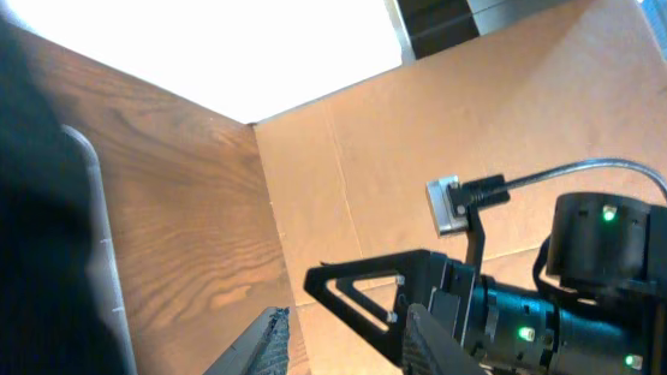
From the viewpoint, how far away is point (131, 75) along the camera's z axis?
564 millimetres

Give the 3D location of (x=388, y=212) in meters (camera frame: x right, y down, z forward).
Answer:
(0.112, 0.050, 0.794)

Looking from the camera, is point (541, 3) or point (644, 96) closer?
point (644, 96)

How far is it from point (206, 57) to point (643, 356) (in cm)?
59.2

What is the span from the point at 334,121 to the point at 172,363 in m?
0.549

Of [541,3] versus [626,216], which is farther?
[541,3]

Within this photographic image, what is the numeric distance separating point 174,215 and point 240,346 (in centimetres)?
54.0

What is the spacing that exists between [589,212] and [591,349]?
8.3cm

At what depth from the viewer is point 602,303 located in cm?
24.6

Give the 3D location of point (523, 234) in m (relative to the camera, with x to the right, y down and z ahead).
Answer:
(0.350, 0.088, 0.714)

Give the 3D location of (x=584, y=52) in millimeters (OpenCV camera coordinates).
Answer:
(468, -252, 715)

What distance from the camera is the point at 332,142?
842 mm

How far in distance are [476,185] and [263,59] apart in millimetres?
463

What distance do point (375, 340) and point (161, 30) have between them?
0.460m

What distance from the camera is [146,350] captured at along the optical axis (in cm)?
45.1

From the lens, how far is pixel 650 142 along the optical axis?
664 mm

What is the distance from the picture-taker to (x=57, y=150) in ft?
1.372

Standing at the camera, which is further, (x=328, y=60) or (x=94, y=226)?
(x=328, y=60)

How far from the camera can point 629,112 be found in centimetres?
67.9

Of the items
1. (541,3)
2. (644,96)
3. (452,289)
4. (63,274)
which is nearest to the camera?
(452,289)

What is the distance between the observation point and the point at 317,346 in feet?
2.704

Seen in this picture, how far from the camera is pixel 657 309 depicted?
0.229 metres

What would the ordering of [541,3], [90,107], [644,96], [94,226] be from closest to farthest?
[94,226] → [90,107] → [644,96] → [541,3]
